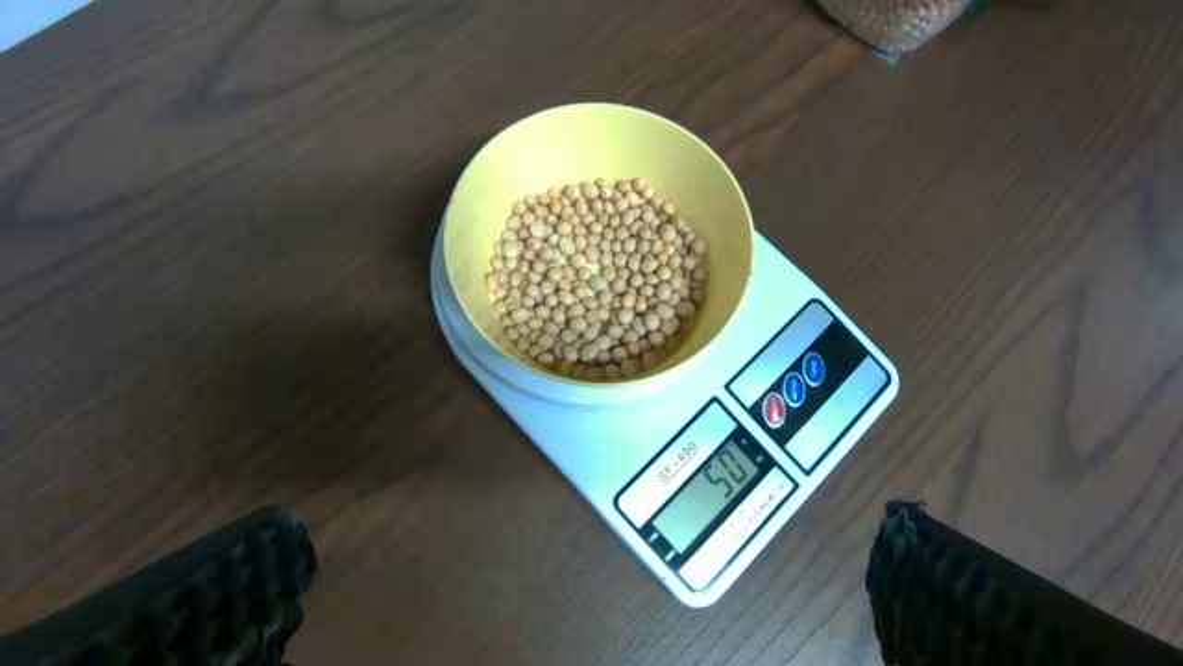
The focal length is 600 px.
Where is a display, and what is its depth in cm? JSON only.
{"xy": [725, 474], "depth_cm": 27.1}
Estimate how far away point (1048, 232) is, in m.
0.34
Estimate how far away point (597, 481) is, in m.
0.26
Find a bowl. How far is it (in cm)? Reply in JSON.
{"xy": [581, 141], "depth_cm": 26.7}
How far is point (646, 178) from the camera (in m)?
0.28
